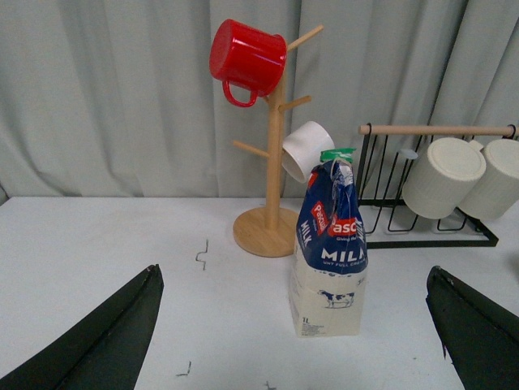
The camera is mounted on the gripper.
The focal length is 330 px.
Along the gripper's pointing direction, would the milk at 332,253 lie beyond a 8.5 centimeters advance?
Answer: Yes.
Do we move right or left to line up with the milk at 332,253?
Answer: That's right.
